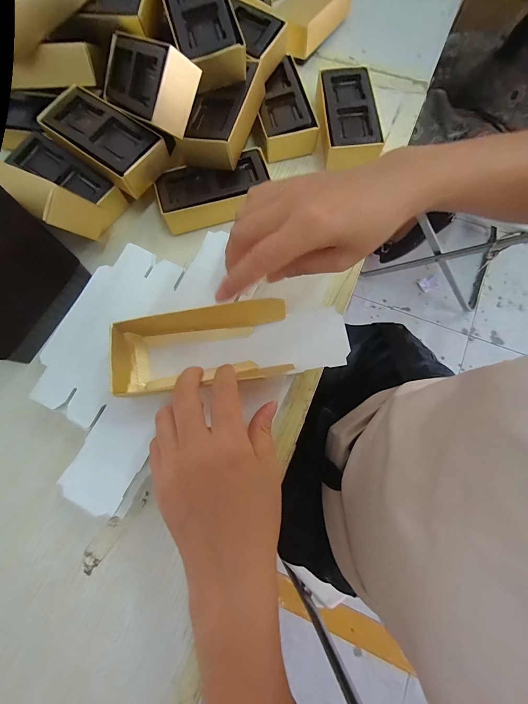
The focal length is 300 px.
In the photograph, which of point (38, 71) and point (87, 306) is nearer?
point (87, 306)

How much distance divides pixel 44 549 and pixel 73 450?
0.081 meters

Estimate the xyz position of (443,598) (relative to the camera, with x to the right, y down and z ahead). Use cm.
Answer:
(10.1, 13.9, 17.0)

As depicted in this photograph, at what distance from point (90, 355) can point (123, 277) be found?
0.075m

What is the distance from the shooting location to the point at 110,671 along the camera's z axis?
22.5 centimetres

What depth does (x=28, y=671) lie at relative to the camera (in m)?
0.226

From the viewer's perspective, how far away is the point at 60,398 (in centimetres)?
24.9

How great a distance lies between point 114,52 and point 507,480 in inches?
18.49

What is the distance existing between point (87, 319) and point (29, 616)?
0.240 metres

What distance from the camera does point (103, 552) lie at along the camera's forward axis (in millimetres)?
251

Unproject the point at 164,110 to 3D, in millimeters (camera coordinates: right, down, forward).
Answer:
(-83, -202, 253)

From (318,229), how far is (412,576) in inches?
8.77

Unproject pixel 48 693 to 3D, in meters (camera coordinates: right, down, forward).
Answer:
(-0.158, 0.251, 0.222)

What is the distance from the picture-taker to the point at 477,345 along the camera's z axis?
1014 mm

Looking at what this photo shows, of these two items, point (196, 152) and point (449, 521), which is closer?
point (449, 521)

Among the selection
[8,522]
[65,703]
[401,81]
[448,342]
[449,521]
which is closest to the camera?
[449,521]

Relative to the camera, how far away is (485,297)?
1.055 meters

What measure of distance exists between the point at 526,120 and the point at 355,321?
60.6 centimetres

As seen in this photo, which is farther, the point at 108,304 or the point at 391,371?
the point at 391,371

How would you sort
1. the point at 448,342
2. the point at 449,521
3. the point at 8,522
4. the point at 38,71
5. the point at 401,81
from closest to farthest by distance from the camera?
the point at 449,521 < the point at 8,522 < the point at 38,71 < the point at 401,81 < the point at 448,342

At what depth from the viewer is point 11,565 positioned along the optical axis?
10.02 inches

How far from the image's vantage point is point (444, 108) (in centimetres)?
57.8

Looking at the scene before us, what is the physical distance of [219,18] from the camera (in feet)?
0.907
